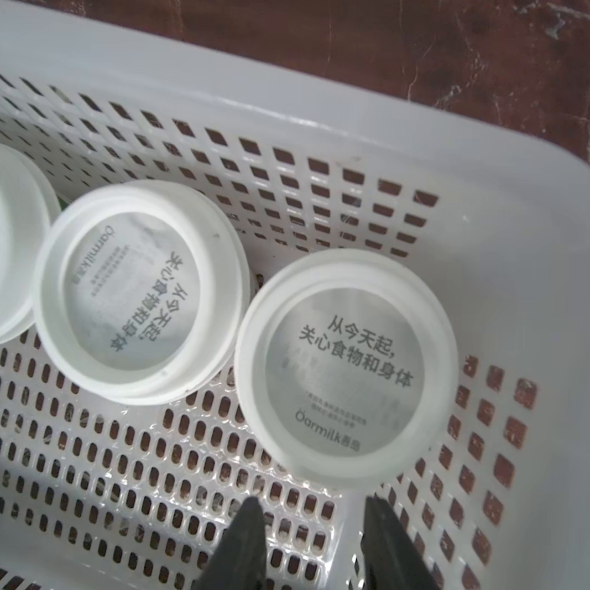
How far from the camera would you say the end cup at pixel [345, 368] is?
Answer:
Its depth is about 11.7 cm.
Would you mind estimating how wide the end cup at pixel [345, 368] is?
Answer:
Probably around 6.8 cm.
